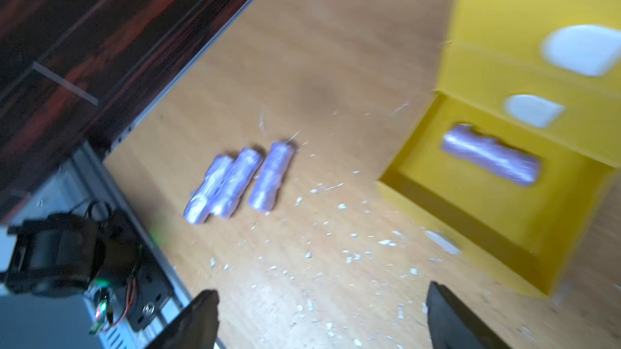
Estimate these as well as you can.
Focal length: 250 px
Question: If you stood in front of the camera looking at it, would the yellow drawer seen at column 605, row 126 be on your right?
Answer: No.

Question: After mirroring the image left-to-right, on which side of the gripper, left or right, would the lilac roll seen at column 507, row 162 sit?
Answer: Left.

Question: Rotating the image by a full turn, which half holds the lilac roll, right or left?
Answer: Right.

Question: Which half of the frame is the worse place to drop a tool that must not touch the yellow drawer seen at column 605, row 126, left or right?
Answer: Right.

